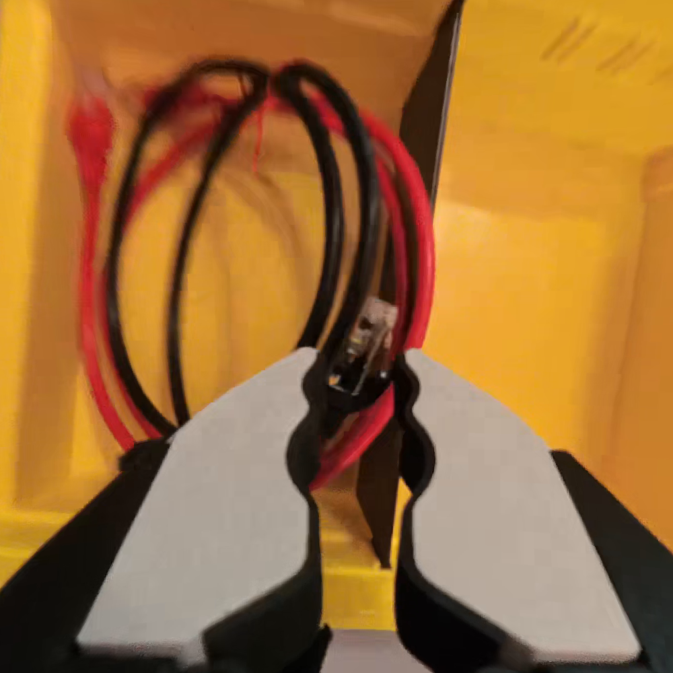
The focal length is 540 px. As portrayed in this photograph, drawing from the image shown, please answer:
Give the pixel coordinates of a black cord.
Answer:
[332,212]

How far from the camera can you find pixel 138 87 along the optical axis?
0.247 meters

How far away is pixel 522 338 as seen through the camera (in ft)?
0.871

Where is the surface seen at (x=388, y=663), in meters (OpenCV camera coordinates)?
(0.027, 0.168, 0.259)

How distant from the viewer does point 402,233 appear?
190mm

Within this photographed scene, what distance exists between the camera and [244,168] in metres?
0.254

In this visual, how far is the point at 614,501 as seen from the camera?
0.268 ft

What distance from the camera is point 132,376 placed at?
0.226 m

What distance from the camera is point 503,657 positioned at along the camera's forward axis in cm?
6.0

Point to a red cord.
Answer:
(416, 229)

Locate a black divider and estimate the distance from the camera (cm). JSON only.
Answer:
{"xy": [437, 103], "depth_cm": 19.4}

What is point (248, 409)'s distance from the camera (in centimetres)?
10.4
